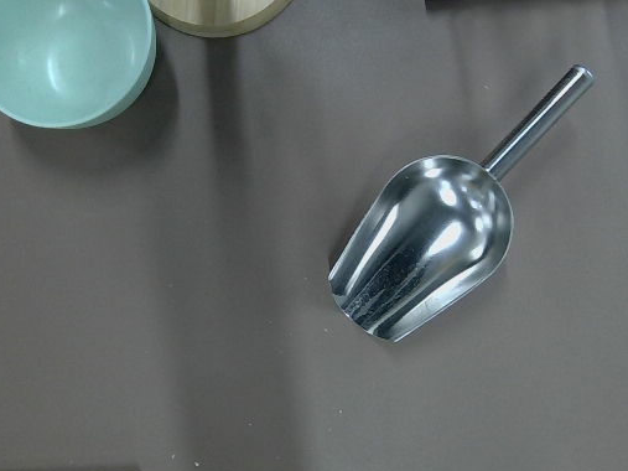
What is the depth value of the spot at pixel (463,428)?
Approximately 41.9 centimetres
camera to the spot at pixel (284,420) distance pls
Approximately 43.1 centimetres
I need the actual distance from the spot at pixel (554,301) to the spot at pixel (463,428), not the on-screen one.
Approximately 11.6 centimetres
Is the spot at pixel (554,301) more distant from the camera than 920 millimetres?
No
